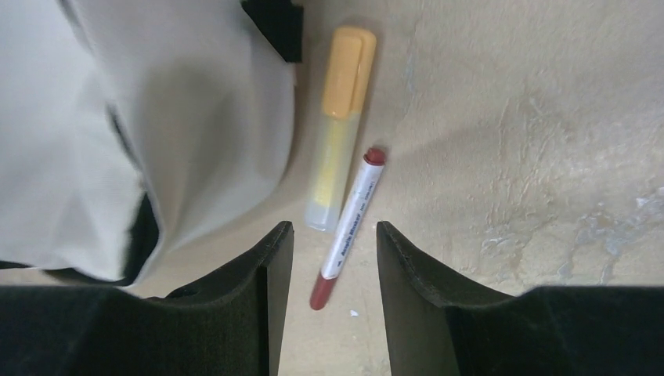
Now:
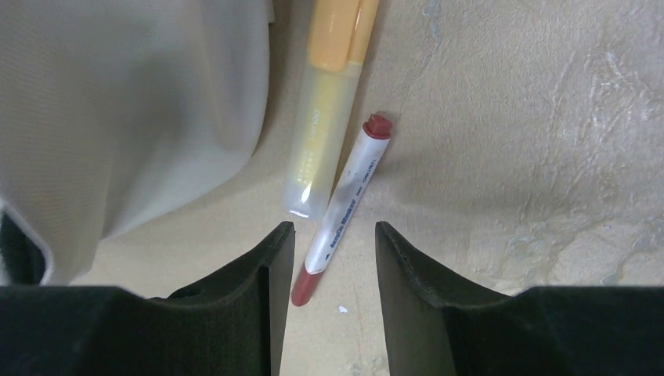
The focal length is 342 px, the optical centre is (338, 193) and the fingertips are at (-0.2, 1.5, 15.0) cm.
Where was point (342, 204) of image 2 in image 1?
[349, 218]
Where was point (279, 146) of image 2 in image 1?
[300, 176]
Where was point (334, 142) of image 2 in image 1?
[342, 169]
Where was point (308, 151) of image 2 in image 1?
[323, 177]
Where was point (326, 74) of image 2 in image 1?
[335, 119]
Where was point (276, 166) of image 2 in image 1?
[297, 192]
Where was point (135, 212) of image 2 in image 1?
[189, 230]
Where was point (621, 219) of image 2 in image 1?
[563, 219]
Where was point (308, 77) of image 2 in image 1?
[321, 123]
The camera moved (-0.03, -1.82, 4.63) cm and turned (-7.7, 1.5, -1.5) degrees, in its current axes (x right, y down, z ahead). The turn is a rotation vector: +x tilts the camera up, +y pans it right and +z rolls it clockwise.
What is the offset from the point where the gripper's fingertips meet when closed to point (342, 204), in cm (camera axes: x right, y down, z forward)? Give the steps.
Same point in image 1: (349, 218)
Lens distortion: small
Without the rotation = (349, 218) rotated by (7.7, -1.5, 1.5) degrees = (340, 172)
Parallax in y = 172 - 204 = -32 px
Pixels from centre = 172 - 193 = -21 px
Depth = (focal length · move down - pixels from centre · move ahead) / parallax = (342 · (-1.82) - (-21) · 4.63) / (-32) = (-622.44 - (-97.23)) / (-32) = -525.21 / (-32) = 16.4 cm
Right of the camera = (x - centre x) · depth / focal length = (342 - 338) · 16.4 / 342 = 0.2 cm
Down from the camera = (y - centre y) · depth / focal length = (204 - 193) · 16.4 / 342 = 0.5 cm
From the fingertips = (right, down, depth) - fingertips = (0.2, 0.5, 16.4) - (-0.2, 1.5, 15.0) = (0.4, -1.0, 1.4) cm
Is that point where the fingertips would close? no
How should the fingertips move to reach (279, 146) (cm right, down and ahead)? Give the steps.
Same point in image 1: (300, 176)
Lens distortion: small
Without the rotation = (300, 176) rotated by (7.7, -1.5, 1.5) degrees = (291, 128)
Parallax in y = 128 - 146 = -18 px
Pixels from centre = 128 - 193 = -65 px
Depth = (focal length · move down - pixels from centre · move ahead) / parallax = (342 · (-1.82) - (-65) · 4.63) / (-18) = (-622.44 - (-300.95)) / (-18) = -321.49 / (-18) = 17.9 cm
Right of the camera = (x - centre x) · depth / focal length = (279 - 338) · 17.9 / 342 = -3.1 cm
Down from the camera = (y - centre y) · depth / focal length = (146 - 193) · 17.9 / 342 = -2.5 cm
From the fingertips = (right, down, depth) - fingertips = (-3.1, -2.5, 17.9) - (-0.2, 1.5, 15.0) = (-2.9, -4.0, 2.9) cm
Is that point where the fingertips would close? no
